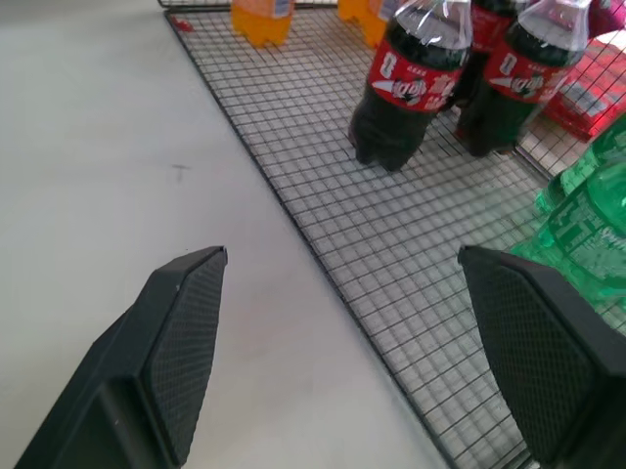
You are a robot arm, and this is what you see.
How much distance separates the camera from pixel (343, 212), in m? 0.296 m
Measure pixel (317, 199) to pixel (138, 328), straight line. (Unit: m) 0.241 m
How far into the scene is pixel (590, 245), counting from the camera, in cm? 20.5 cm
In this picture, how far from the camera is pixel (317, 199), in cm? 29.8 cm
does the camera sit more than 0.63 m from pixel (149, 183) No
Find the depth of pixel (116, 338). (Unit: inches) 2.4 in
